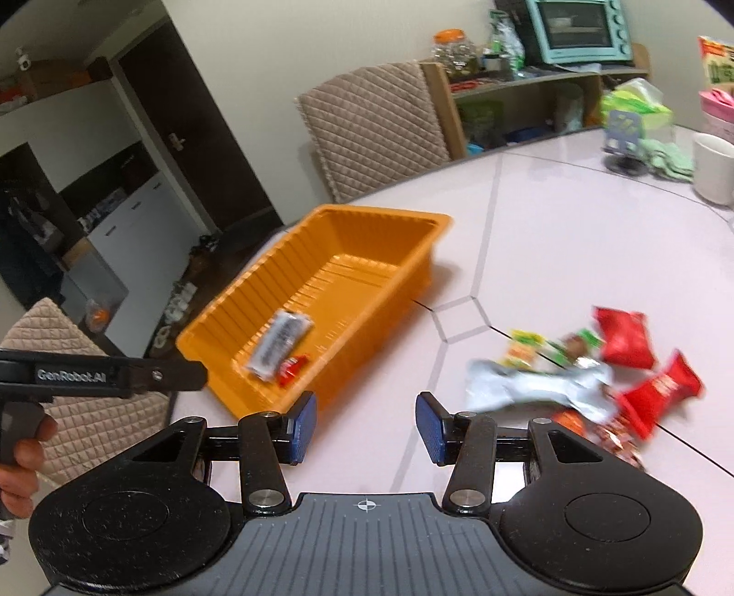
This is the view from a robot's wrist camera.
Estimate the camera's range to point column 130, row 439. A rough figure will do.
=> I'd estimate 742 mm.
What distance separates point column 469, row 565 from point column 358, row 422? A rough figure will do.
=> Around 250 mm, point to point.
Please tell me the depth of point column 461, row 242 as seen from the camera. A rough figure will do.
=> About 404 mm from the camera.
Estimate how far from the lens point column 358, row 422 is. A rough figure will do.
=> Somewhere near 284 mm.
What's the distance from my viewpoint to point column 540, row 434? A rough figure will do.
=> I'd say 77 mm.
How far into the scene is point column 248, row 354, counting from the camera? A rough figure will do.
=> Estimated at 397 mm.
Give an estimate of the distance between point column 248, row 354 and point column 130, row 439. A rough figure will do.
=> Around 681 mm.
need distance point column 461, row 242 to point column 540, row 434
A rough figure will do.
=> Best guess: 356 mm.
